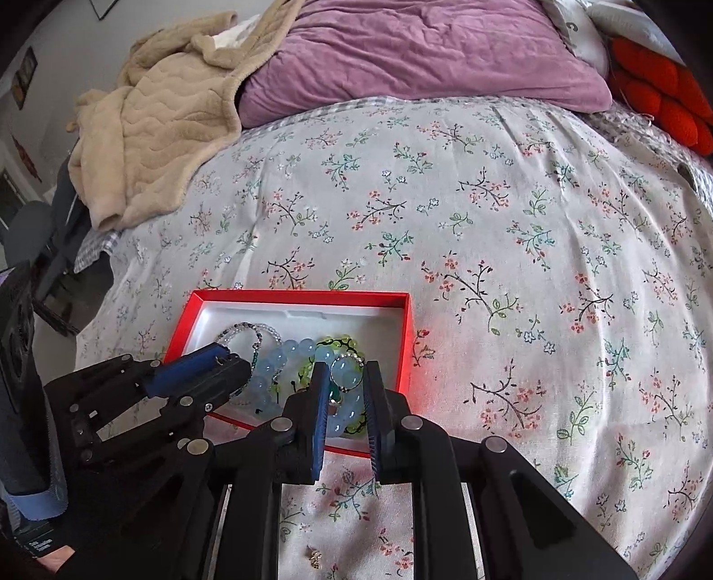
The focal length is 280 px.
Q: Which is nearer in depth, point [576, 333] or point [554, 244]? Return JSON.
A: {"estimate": "point [576, 333]"}
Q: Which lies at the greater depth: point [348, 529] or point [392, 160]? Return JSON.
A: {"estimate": "point [392, 160]"}
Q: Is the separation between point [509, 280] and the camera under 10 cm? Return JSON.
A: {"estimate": false}
